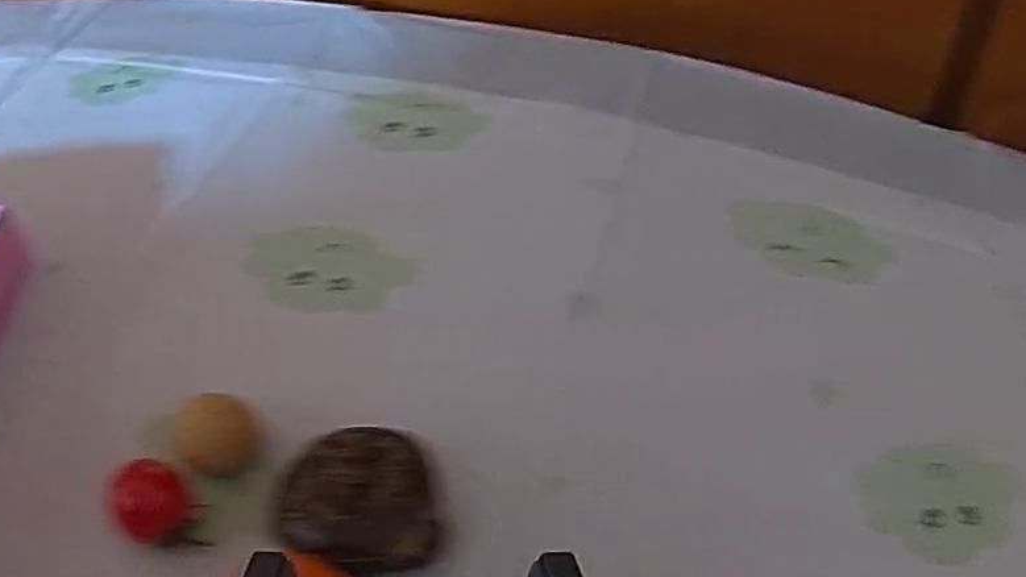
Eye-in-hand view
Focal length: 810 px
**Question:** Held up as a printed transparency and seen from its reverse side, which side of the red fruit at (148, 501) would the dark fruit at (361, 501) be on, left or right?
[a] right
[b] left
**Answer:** [b] left

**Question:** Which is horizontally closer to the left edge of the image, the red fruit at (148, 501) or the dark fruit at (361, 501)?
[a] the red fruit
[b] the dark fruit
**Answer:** [a] the red fruit

